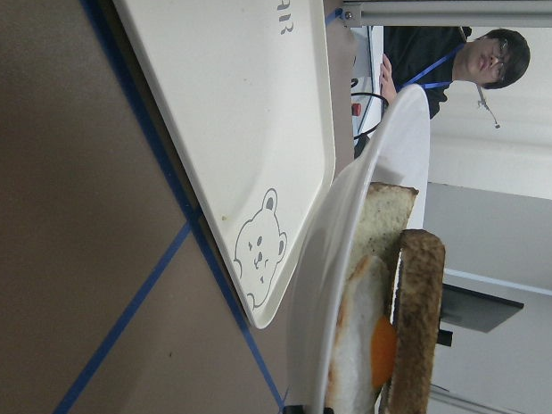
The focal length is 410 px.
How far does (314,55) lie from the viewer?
1.527 feet

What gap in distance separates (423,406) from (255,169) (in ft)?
0.855

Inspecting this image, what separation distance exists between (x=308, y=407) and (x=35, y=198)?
0.479ft

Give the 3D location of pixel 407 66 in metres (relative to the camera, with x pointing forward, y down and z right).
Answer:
(1.456, -0.494, 0.464)

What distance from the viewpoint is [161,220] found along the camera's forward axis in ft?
0.886

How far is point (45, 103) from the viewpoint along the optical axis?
0.602ft

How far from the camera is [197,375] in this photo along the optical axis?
13.60 inches

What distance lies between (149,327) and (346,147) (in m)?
0.468

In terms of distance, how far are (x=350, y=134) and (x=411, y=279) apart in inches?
21.11

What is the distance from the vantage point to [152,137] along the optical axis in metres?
0.249

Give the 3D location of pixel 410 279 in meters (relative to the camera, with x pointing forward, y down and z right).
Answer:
(0.162, 0.028, 0.053)

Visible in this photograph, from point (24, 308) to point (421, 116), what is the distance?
22.3cm

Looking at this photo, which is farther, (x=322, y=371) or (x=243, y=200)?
(x=243, y=200)

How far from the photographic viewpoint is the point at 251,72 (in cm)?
34.3

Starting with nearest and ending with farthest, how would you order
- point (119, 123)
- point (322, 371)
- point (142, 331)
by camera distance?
point (322, 371) < point (119, 123) < point (142, 331)

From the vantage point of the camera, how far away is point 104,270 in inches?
9.13

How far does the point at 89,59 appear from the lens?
20.0 cm

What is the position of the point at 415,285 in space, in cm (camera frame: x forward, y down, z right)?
(16.1, 3.1, 5.4)

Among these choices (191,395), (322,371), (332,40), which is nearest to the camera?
(322,371)

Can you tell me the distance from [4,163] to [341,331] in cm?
15.2

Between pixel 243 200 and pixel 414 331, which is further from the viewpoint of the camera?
pixel 243 200

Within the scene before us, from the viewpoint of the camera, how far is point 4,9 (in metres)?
0.160

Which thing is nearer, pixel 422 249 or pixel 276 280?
pixel 422 249
